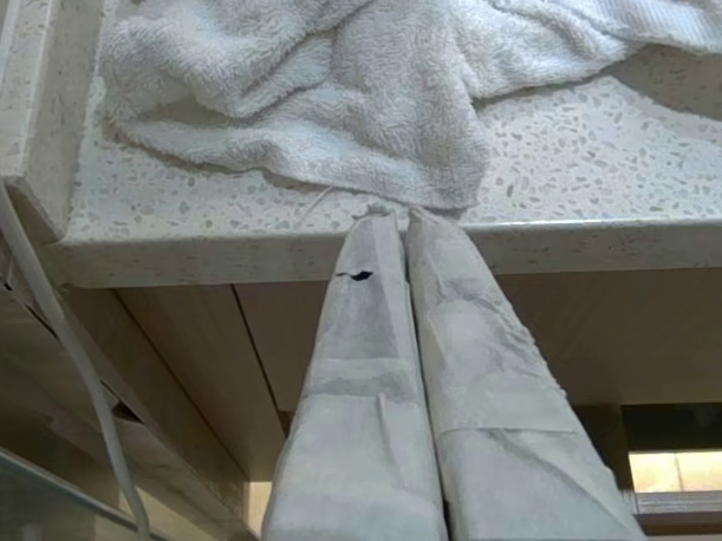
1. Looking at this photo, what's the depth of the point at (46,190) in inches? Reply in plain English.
The point at (46,190) sits about 9.8 inches away.
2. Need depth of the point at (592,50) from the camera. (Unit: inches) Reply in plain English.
I'd say 11.3 inches.
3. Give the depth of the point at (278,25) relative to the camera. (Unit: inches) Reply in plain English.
I'd estimate 10.3 inches.
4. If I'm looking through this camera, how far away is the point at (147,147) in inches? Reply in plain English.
10.8 inches, roughly.
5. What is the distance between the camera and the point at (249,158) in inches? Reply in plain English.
It's 10.6 inches away.
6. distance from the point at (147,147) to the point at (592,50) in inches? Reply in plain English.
Looks like 6.7 inches.
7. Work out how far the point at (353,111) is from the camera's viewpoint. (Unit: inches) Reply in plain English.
I'd say 10.7 inches.
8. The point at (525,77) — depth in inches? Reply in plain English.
Roughly 11.2 inches.
